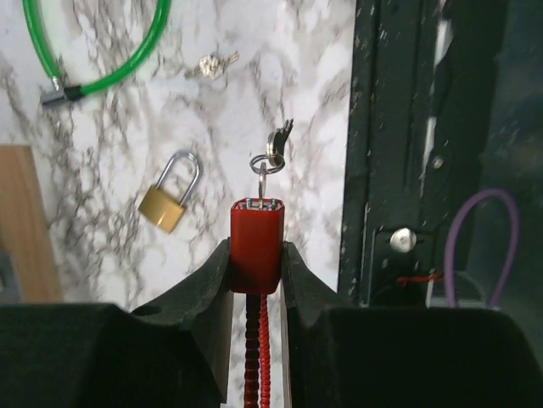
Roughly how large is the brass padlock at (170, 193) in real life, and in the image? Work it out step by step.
Physical size ≈ 11.0 cm
Edge pixels: (153, 222), (194, 155)
Size in the image = √((194 - 153)² + (222 - 155)²) = 79 px
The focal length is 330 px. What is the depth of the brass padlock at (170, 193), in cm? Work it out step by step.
Depth = focal length × physical size / size in the image = 330 × 11.0 / 79 = 45.9 cm
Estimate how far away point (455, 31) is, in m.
0.342
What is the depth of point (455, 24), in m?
0.340
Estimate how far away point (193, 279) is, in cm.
9.8
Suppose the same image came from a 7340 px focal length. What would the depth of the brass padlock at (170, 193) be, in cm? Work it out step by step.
Depth = focal length × physical size / size in the image = 7340 × 11.0 / 79 = 1022.0 cm
